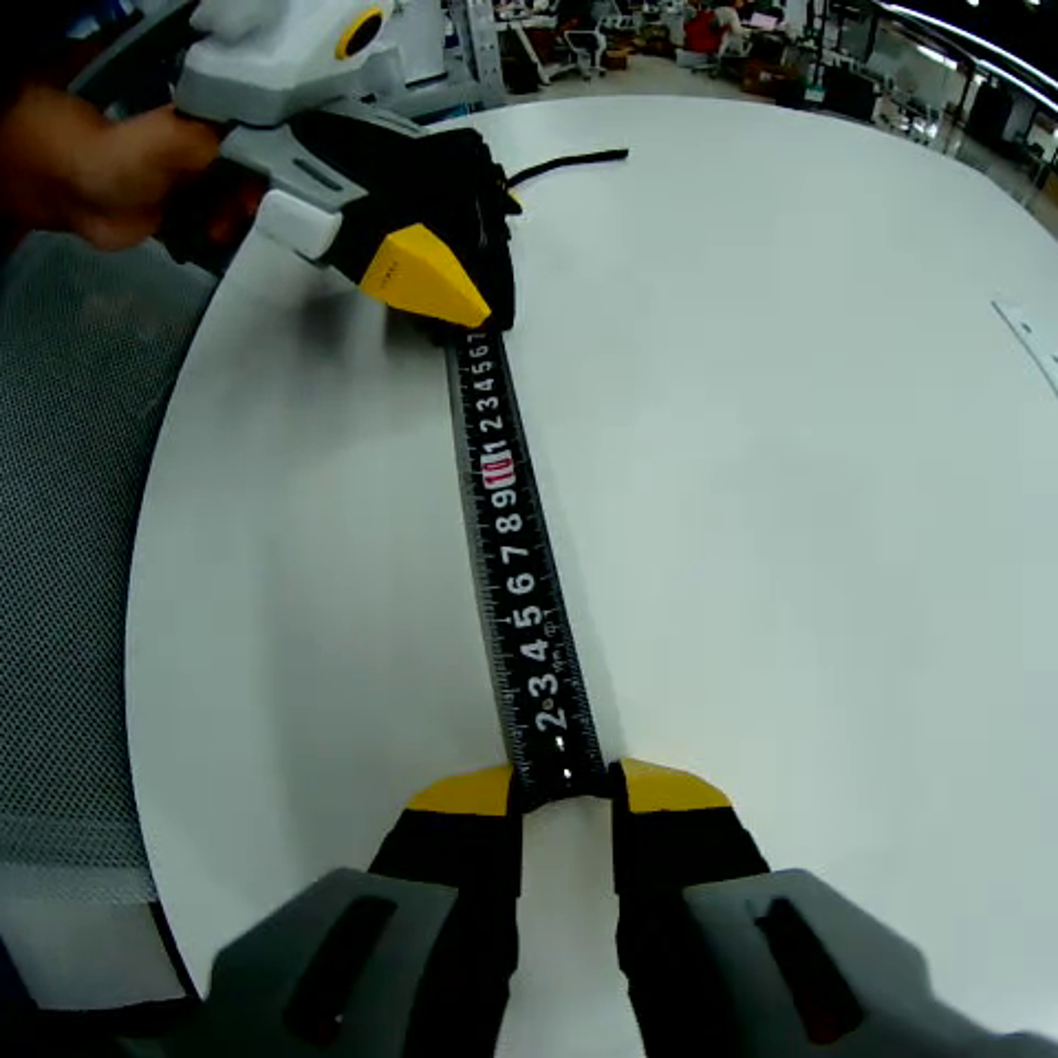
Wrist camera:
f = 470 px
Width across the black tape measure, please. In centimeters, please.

2.3 cm.

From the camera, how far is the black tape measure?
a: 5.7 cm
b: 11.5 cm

b: 11.5 cm

